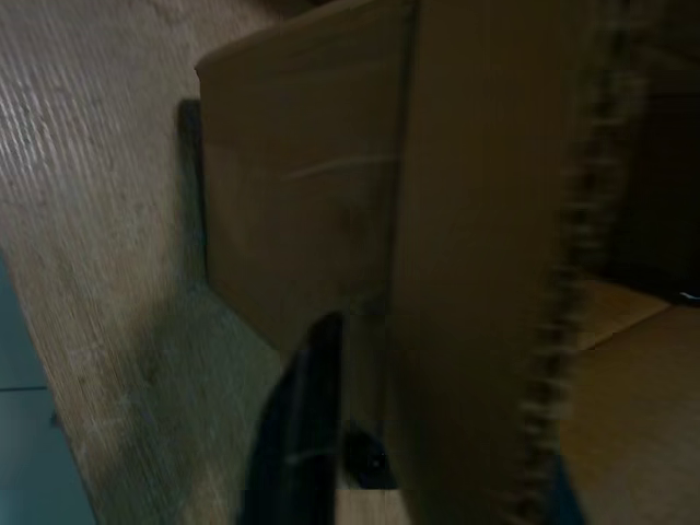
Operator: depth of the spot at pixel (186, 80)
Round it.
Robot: 26 cm
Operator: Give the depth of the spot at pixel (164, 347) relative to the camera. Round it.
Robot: 24 cm
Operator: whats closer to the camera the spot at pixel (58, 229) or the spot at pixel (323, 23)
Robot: The spot at pixel (323, 23)
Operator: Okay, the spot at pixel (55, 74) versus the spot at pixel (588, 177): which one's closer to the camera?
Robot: The spot at pixel (588, 177)
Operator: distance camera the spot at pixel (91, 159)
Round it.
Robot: 22 cm
